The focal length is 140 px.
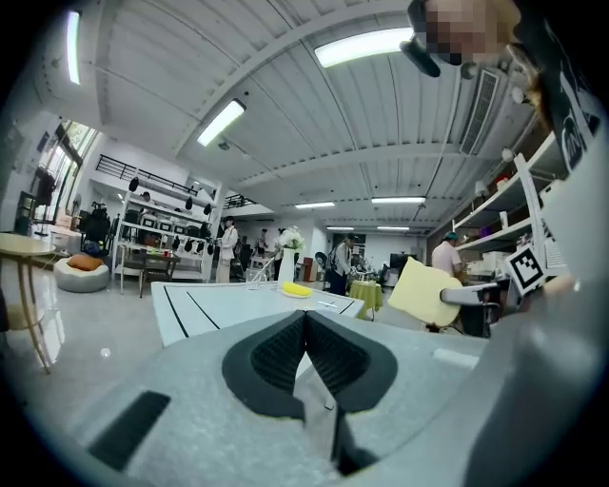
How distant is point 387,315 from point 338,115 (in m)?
3.819

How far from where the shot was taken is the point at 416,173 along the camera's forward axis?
7.770 feet

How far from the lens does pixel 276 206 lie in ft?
16.930

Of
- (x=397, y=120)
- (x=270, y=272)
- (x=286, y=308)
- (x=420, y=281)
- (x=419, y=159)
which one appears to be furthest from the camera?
(x=270, y=272)

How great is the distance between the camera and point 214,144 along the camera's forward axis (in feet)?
7.716

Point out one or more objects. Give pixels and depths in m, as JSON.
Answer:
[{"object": "bread", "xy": [427, 294], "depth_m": 0.212}]

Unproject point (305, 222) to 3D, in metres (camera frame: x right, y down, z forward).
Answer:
(0.063, -0.687, 5.286)

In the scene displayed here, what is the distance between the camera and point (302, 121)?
1.814m

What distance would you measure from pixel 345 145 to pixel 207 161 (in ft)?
10.696

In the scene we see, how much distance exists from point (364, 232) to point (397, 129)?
405.0 cm

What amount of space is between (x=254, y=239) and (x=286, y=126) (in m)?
4.366

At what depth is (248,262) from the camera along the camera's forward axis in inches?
164.46

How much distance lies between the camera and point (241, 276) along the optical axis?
4.182m

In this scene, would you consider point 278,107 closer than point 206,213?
Yes

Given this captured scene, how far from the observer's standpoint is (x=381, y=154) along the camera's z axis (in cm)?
201.6

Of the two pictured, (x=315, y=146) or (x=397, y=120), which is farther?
(x=315, y=146)

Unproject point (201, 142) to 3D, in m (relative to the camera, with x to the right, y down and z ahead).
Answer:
(-1.704, -1.633, 1.796)

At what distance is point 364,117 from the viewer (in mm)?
1557
